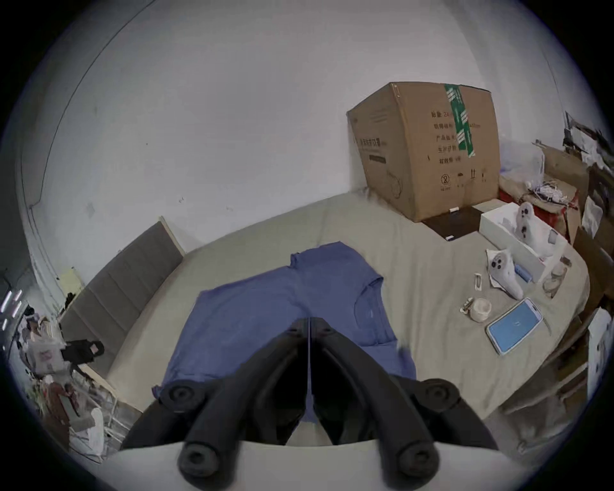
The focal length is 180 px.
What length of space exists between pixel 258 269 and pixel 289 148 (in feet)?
2.45

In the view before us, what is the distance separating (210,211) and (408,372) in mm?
1352

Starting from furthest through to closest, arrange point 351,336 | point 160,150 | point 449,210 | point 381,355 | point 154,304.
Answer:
point 160,150, point 154,304, point 449,210, point 351,336, point 381,355

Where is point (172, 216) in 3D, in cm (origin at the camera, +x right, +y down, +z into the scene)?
(-105.2, -22.8, 116.0)

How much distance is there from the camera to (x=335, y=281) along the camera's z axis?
490mm

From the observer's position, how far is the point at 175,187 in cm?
104.9

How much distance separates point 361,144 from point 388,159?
0.34 metres

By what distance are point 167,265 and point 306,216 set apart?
1068 millimetres

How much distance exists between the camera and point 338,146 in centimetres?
99.2

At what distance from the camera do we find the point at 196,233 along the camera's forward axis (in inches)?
48.96

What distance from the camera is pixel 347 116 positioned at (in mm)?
891

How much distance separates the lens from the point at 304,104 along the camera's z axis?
0.85m

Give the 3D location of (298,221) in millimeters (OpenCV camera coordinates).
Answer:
(-43, -129, 958)

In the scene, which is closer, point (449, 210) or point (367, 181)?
point (449, 210)

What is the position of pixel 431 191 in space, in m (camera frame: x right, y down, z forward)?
(0.446, -0.194, 0.533)

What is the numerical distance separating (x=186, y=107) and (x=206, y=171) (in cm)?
48.6

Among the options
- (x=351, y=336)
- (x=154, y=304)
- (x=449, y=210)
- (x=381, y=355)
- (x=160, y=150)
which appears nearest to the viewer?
(x=381, y=355)

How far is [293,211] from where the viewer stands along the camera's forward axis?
114.3 centimetres

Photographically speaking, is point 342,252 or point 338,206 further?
point 338,206

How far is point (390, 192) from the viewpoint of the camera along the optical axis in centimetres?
75.4

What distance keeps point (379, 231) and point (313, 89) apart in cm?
90.7

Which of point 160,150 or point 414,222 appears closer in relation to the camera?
point 414,222

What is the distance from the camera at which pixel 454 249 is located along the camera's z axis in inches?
16.25
